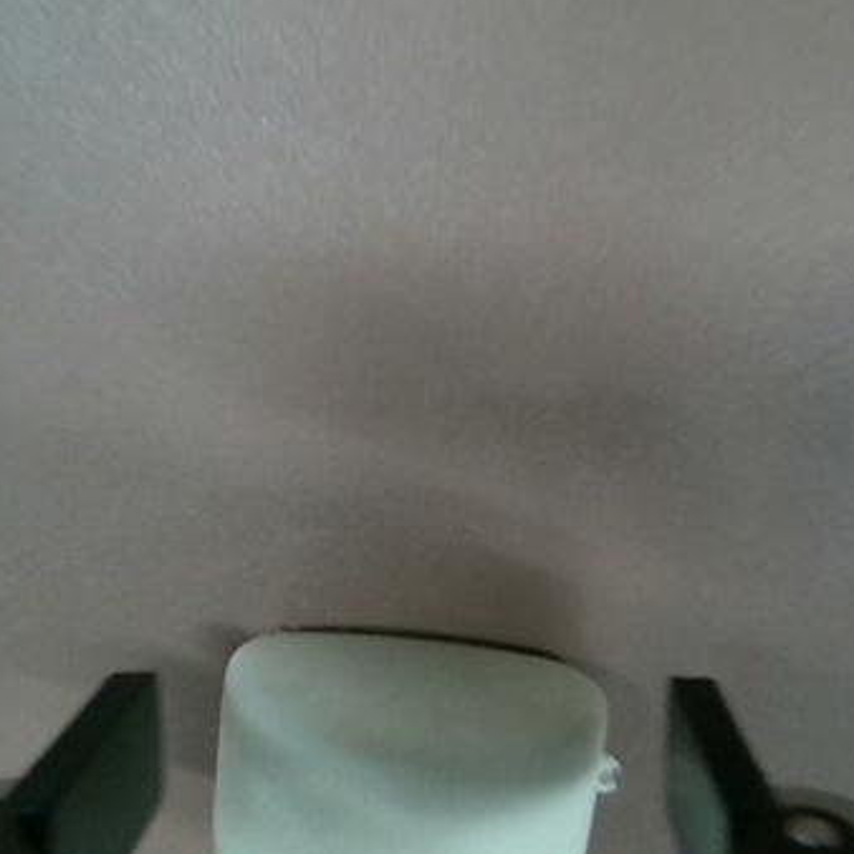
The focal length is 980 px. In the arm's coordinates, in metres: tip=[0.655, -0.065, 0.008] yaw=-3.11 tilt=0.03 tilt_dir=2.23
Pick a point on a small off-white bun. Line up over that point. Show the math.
Small off-white bun: at (410, 789)
Spot straight below the gripper: (411, 744)
Gap right in the image ≈ 0.001 m
Gap up in the image ≈ 0.006 m (measured in the arm's xy plane; from this camera angle, the point appears below the landing spot)
Image right, in the arm's axes = (cos(yaw), sin(yaw)) = (cos(-3.11), sin(-3.11)) = (-1.000, -0.032)
Image up, in the arm's axes = (-sin(yaw), cos(yaw)) = (0.032, -1.000)
Move = gap right * image right + gap up * image up = 0.001 * (-1.000, -0.032) + 0.006 * (0.032, -1.000) = (-0.001, -0.006) m
New position = tip + move = (0.655, -0.065) + (-0.001, -0.006) = (0.654, -0.071) m
Length of the move = sqrt((-0.001)^2 + (-0.006)^2) = 0.006 m
Lined up to begin with (within 0.02 m)? 0.006 < 0.02, so yes
